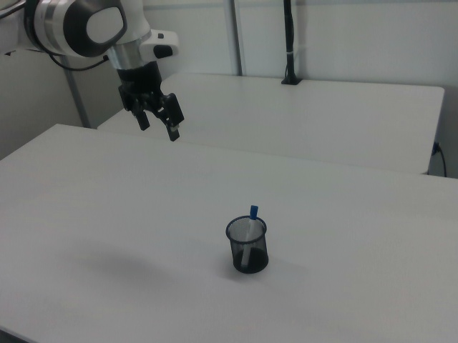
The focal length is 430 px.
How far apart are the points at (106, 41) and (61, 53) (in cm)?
8.0
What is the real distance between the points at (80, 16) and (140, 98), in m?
0.23
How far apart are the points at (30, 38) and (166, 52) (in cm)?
22.1
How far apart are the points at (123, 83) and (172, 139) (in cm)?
14.5
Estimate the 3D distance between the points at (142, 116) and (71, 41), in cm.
28.3
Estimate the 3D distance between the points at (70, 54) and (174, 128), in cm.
24.6
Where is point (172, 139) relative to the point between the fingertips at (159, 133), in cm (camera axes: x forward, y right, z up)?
-3.6, 3.2, -1.6
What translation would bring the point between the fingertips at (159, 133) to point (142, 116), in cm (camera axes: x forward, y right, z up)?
0.6, -3.9, 3.7
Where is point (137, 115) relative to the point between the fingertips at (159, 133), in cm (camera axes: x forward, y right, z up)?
0.0, -4.7, 3.8
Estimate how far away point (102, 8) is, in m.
0.66
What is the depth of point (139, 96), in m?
0.85
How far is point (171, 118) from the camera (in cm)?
82.7
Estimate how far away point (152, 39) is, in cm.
76.5
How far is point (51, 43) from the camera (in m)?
0.68
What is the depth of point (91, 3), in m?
0.65
